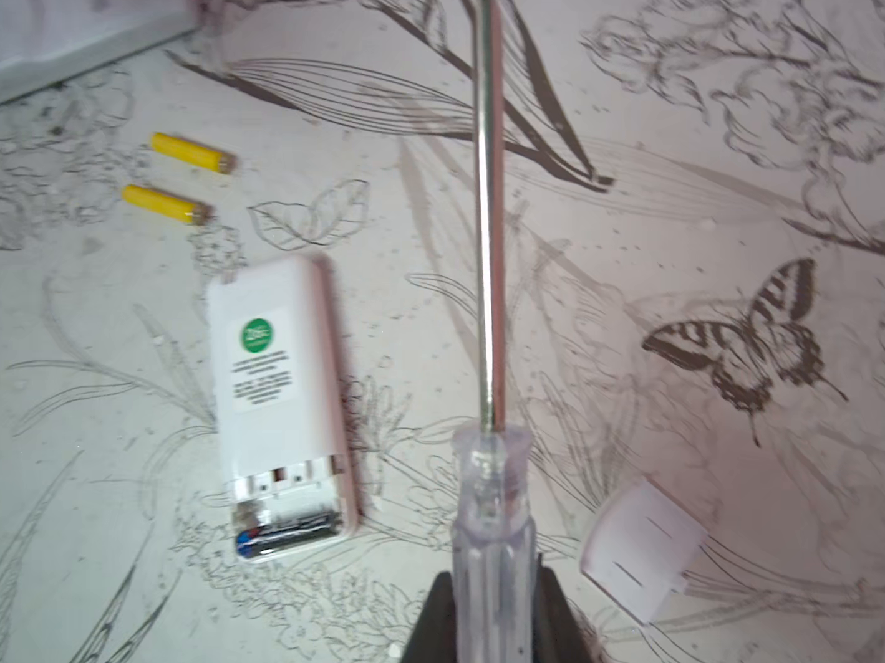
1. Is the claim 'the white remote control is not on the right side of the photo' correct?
Yes
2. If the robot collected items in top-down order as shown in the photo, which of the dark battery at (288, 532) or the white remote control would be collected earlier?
The white remote control
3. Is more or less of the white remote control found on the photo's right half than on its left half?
Less
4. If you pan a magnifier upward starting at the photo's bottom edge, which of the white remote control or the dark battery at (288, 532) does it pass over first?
The dark battery
